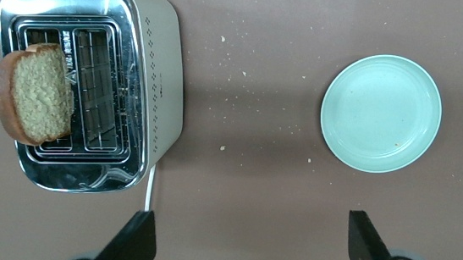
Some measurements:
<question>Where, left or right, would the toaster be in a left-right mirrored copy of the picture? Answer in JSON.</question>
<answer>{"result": "right"}</answer>
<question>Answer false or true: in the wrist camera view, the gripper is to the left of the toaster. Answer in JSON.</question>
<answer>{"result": "false"}</answer>
